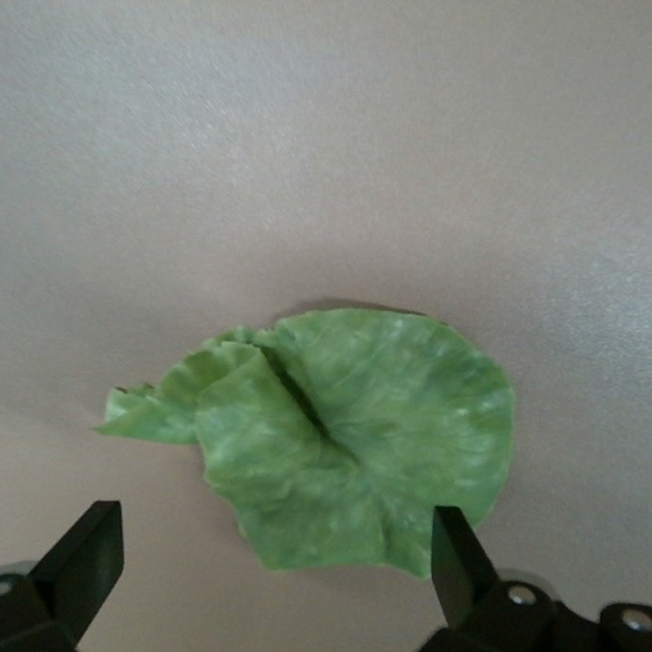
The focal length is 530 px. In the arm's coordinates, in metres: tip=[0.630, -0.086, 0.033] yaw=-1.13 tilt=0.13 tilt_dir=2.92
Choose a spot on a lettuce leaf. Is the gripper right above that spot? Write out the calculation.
Lettuce leaf: pixel (334, 435)
Spot straight below the gripper: (288, 489)
Offset right in the picture ≈ 0.017 m
Offset up in the picture ≈ 0.020 m
Picture right, in the arm's axes = (cos(yaw), sin(yaw)) = (cos(-1.13), sin(-1.13)) = (0.427, -0.904)
Picture up, in the arm's axes = (-sin(yaw), cos(yaw)) = (0.904, 0.427)
Move = offset right * picture right + offset up * picture up = 0.017 * (0.427, -0.904) + 0.020 * (0.904, 0.427) = (0.025, -0.007) m
Goal = tip + move = (0.630, -0.086) + (0.025, -0.007) = (0.655, -0.093) m
Distance to move = sqrt(0.025^2 + (-0.007)^2) = 0.026 m
Lined up (within 0.02 m)? 0.026 >= 0.02, so no
